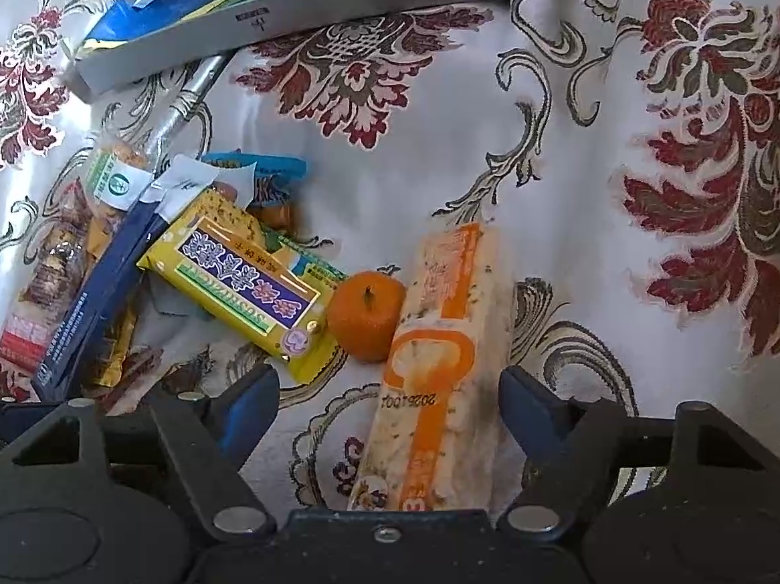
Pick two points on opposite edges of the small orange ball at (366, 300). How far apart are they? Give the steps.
Physical size ≈ 3.6 cm
Opposite edges: (350, 355), (376, 271)
Size in pixels = sqrt((376 - 350)^2 + (355 - 271)^2) = 88 px
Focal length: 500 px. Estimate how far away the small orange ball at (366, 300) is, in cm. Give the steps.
Depth = focal length * physical size / size in pixels = 500 * 3.6 / 88 = 20.5 cm
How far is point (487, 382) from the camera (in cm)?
15.3
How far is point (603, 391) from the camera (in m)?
0.15
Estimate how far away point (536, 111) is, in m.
0.25
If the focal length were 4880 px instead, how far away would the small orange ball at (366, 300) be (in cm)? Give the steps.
Depth = focal length * physical size / size in pixels = 4880 * 3.6 / 88 = 199.6 cm
